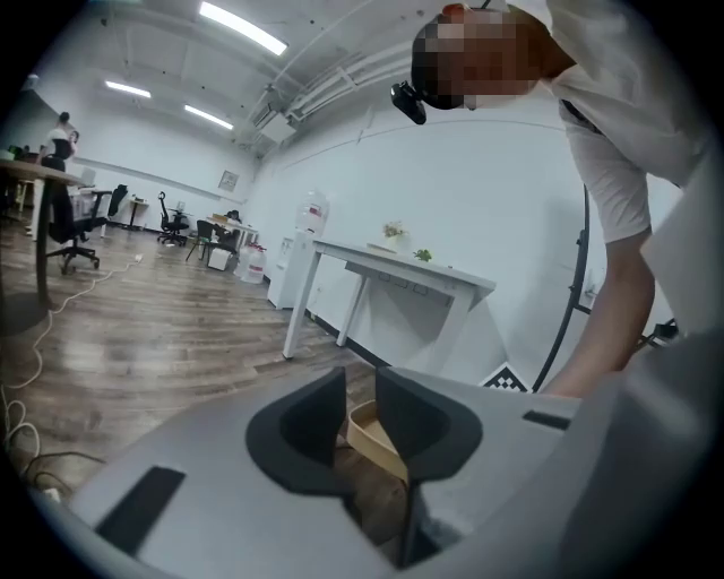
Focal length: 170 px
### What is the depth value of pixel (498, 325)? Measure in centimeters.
80.1 centimetres

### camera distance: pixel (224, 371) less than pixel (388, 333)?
yes

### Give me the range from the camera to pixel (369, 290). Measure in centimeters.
132.3 centimetres

